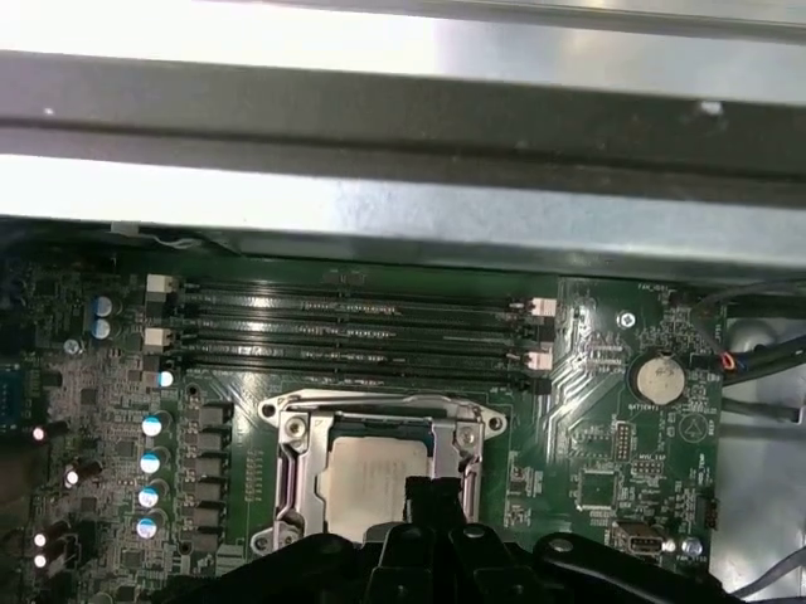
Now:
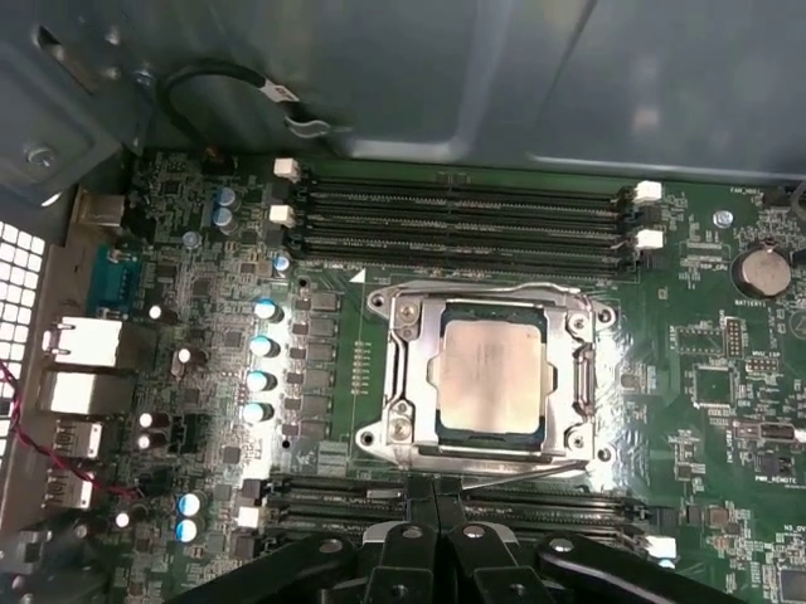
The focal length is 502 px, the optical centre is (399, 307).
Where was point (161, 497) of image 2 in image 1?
[68, 599]
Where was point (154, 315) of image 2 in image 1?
[39, 437]
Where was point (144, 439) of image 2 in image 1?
[40, 558]
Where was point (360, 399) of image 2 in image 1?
[254, 506]
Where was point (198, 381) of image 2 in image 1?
[94, 490]
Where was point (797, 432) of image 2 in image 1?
[665, 541]
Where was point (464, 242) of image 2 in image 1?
[355, 350]
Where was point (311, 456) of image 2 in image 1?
[209, 558]
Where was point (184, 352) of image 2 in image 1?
[72, 474]
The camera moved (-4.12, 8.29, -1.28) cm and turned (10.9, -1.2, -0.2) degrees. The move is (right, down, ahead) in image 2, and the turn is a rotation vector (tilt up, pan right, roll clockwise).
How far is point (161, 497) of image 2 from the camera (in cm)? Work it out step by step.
Same point in image 1: (68, 599)
Lens distortion: small
Without the rotation = (68, 599) rotated by (-10.9, 1.2, 0.2) degrees = (35, 737)
Shift in y = 737 − 497 = 240 px
Pixels from centre = 737 − 307 = 430 px
Depth = (focal length × move down − pixels from centre × move ahead) / shift = (502 × 8.29 − 430 × (-1.28)) / 240 = (4161.58 − (-550.4)) / 240 = 4711.98 / 240 = 19.6 cm
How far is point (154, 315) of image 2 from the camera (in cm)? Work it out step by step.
Same point in image 1: (39, 437)
Lens distortion: small
Without the rotation = (39, 437) rotated by (-10.9, 1.2, 0.2) degrees = (29, 541)
Shift in y = 541 − 315 = 226 px
Pixels from centre = 541 − 307 = 234 px
Depth = (focal length × move down − pixels from centre × move ahead) / shift = (502 × 8.29 − 234 × (-1.28)) / 226 = (4161.58 − (-299.52)) / 226 = 4461.1 / 226 = 19.7 cm
